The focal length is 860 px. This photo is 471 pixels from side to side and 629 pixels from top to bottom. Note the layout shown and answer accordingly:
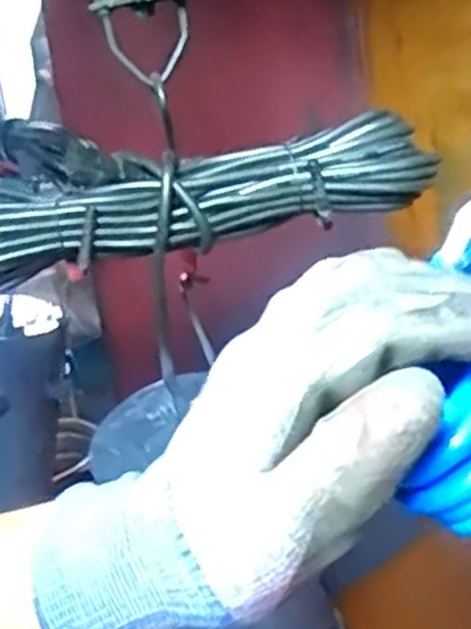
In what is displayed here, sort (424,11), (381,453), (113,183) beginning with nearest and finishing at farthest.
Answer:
(381,453) < (113,183) < (424,11)

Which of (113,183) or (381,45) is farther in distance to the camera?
(381,45)

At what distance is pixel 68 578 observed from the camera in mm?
305

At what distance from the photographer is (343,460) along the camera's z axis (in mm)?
267

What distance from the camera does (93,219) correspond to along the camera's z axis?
575 mm

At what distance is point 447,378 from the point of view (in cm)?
30.6

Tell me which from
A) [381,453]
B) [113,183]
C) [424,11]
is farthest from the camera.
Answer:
[424,11]

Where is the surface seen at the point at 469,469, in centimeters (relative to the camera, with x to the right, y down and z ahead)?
(7.7, 5.0, 29.1)

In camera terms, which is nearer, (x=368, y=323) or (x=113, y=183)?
(x=368, y=323)

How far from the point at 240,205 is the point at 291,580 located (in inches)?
14.02

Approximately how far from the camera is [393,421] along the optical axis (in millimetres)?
259

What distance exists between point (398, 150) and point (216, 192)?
0.433 feet

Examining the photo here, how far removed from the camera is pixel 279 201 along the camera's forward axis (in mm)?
603

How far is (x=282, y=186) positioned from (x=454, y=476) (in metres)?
0.337

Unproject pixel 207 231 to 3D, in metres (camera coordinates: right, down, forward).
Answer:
(-0.020, -0.058, 0.599)

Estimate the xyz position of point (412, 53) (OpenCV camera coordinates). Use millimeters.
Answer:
(285, -418, 1348)

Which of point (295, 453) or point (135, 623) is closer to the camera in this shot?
point (295, 453)

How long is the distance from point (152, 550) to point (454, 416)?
11.0 centimetres

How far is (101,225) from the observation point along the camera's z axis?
0.577 m

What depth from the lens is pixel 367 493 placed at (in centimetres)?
26.6

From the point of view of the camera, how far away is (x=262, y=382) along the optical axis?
0.971ft

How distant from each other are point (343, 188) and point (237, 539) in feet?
1.183
